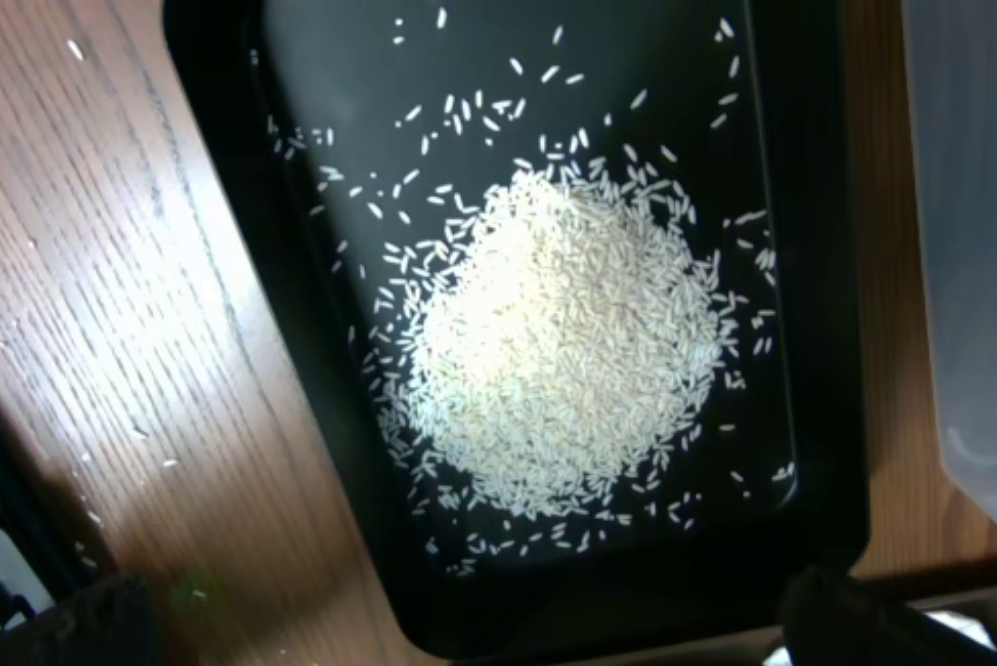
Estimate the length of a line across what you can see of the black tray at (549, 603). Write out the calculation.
True size ≈ 21.3 cm
Edge pixels: (282, 333), (855, 298)
Size in pixels = √((855 − 282)² + (333 − 298)²) = 574 px
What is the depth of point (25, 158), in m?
0.242
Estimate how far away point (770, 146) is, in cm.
23.2
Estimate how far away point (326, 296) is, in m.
0.256
